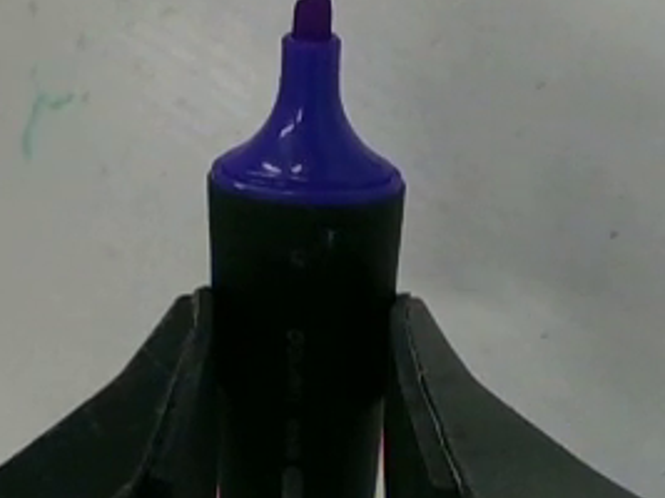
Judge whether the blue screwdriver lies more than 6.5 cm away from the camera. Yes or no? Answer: I can't tell, because I don't see any blue screwdriver.
Depth comparison between the surface at 536,150 and the surface at 559,469: which is farther? Answer in a sentence. Answer: Of the surface at 536,150 and the surface at 559,469, the camera is farther from the surface at 536,150.
Any marker in view? Yes or no? Answer: yes
